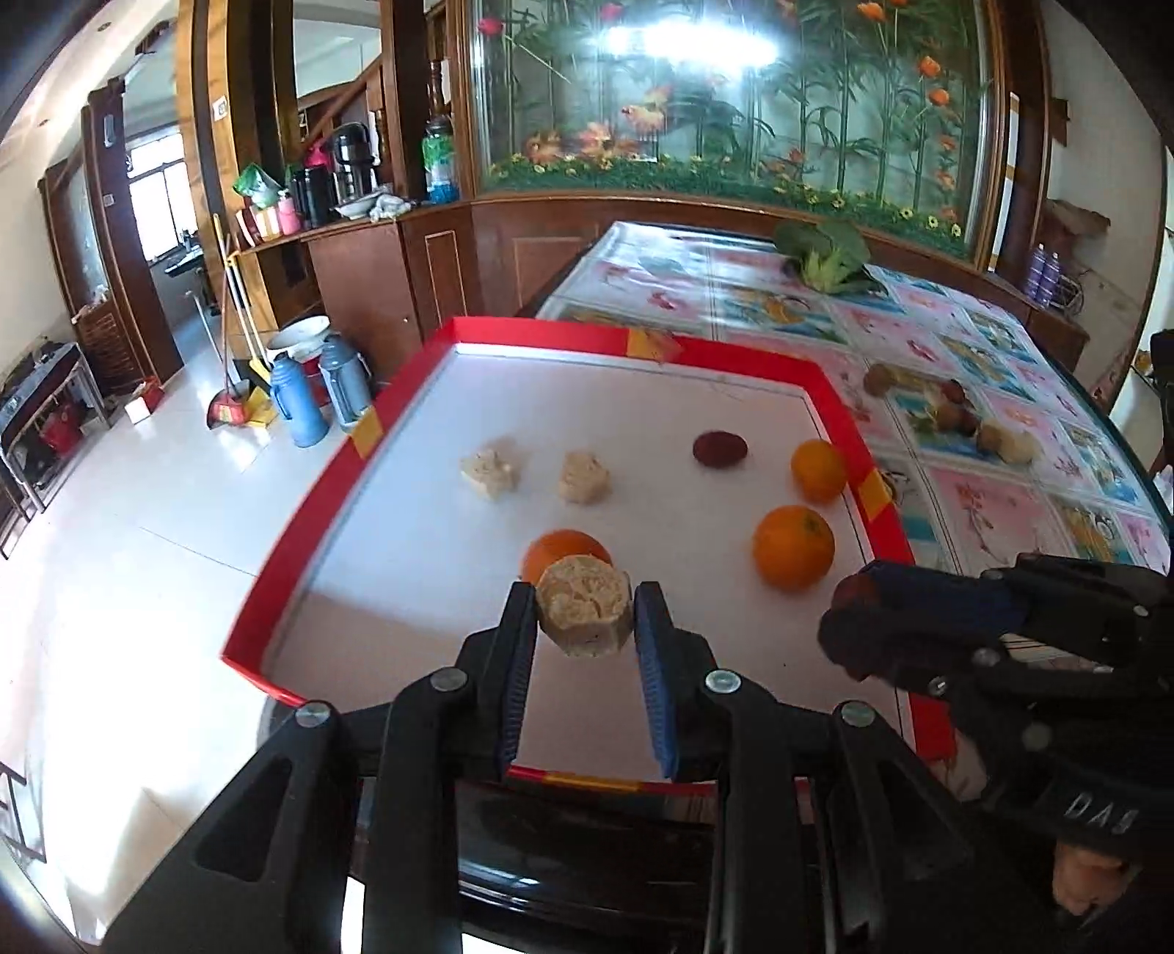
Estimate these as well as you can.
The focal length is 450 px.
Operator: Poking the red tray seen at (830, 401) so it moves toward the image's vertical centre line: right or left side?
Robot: right
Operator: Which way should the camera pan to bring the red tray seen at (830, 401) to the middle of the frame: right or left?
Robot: right
